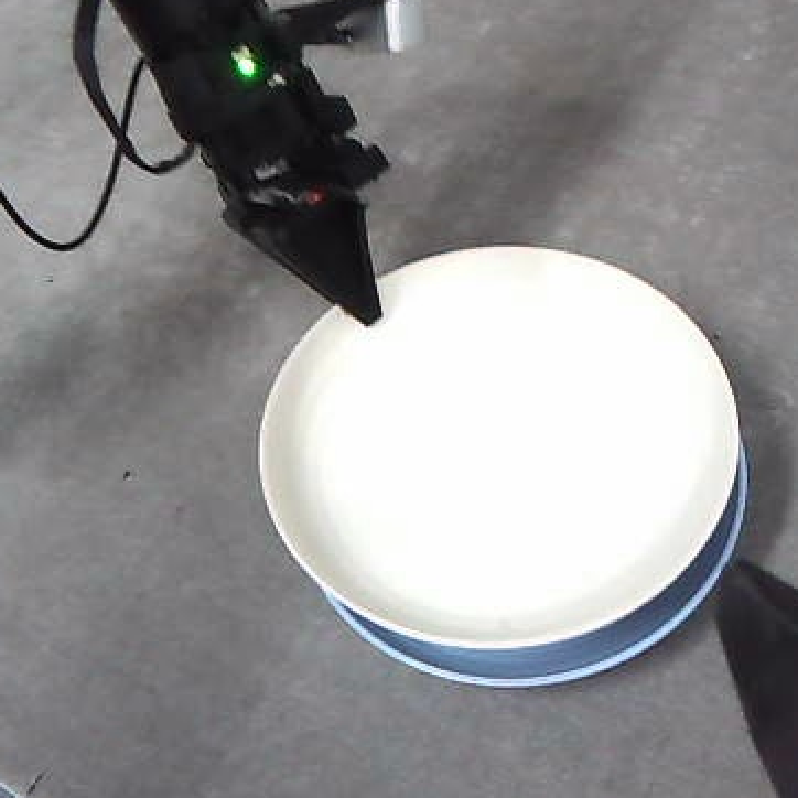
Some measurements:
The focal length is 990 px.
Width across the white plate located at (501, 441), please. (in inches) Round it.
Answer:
8 in
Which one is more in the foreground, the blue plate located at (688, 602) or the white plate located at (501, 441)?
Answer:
the blue plate
